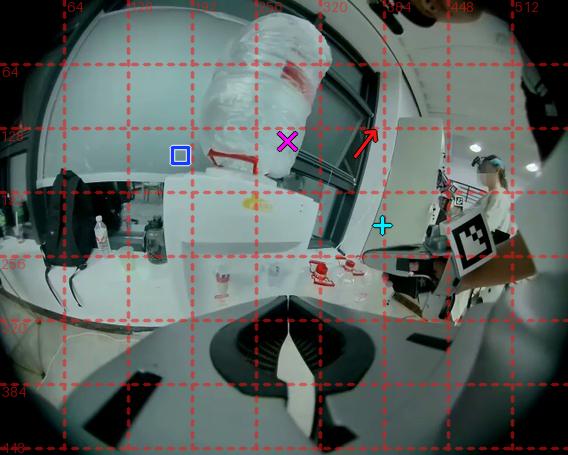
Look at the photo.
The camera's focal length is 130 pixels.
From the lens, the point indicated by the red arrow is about 103.3 centimeters away.
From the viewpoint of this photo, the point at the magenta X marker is 24.8 centimeters away.
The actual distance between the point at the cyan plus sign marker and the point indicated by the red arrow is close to 94.8 centimeters.
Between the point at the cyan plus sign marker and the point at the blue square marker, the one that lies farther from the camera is the point at the cyan plus sign marker.
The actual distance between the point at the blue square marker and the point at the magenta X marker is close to 67.7 centimeters.
